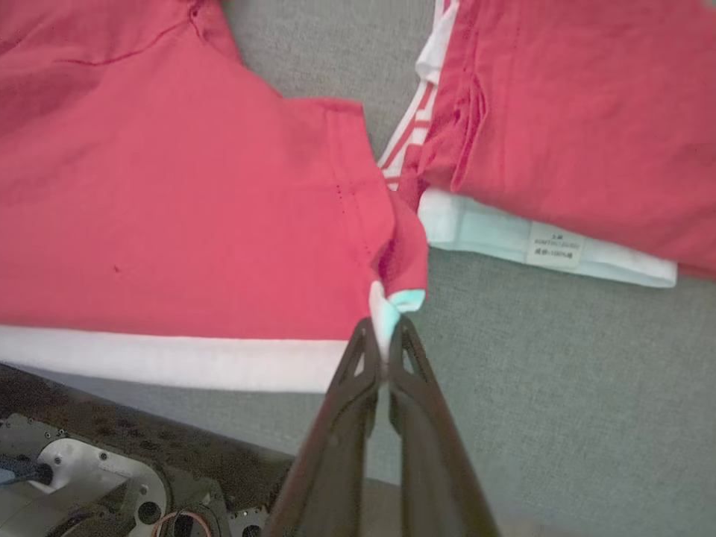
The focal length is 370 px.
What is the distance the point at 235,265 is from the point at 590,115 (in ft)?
0.578

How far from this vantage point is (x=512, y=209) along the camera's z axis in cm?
16.5

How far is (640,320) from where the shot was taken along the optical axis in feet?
0.618

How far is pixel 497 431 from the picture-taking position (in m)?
0.199

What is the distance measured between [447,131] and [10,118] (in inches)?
8.95

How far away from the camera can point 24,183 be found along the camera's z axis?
197 mm

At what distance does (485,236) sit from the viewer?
0.606ft

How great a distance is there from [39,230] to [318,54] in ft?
0.560

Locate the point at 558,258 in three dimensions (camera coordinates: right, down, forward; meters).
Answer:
(0.102, -0.005, 0.182)

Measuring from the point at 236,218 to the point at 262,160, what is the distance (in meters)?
0.031

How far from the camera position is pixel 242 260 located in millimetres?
174

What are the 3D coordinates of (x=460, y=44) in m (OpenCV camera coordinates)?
(0.050, -0.108, 0.183)

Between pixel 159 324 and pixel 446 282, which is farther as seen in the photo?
pixel 446 282

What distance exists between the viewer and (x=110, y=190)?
0.631ft

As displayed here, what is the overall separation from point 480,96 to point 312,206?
0.307ft

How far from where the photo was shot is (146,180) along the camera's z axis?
0.628 ft

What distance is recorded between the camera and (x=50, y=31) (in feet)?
0.662

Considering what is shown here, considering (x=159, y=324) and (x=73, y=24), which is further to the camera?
(x=73, y=24)

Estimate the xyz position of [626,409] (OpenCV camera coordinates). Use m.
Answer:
(0.150, 0.079, 0.190)

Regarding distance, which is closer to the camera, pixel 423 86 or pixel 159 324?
pixel 159 324

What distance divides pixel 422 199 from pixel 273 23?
0.131 metres
